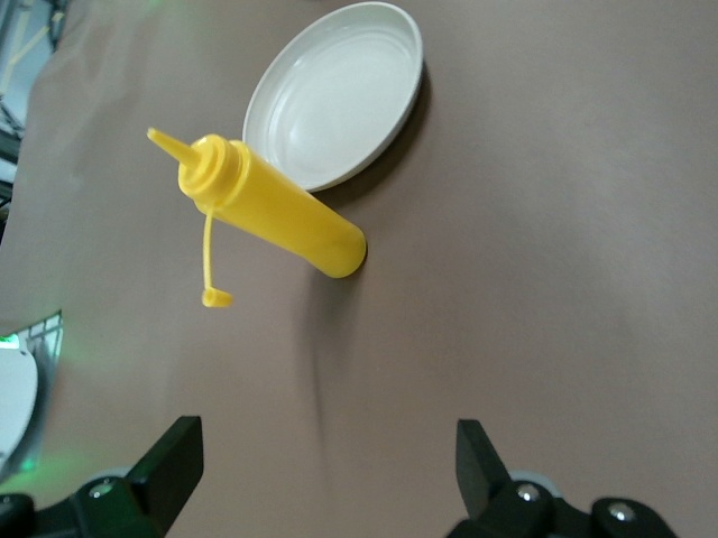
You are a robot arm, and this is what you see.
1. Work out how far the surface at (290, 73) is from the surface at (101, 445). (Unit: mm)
431 mm
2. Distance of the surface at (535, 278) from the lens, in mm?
271 mm
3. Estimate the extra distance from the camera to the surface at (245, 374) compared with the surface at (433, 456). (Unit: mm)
100 mm
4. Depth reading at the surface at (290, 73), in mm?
451 mm
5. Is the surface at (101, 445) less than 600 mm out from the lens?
yep
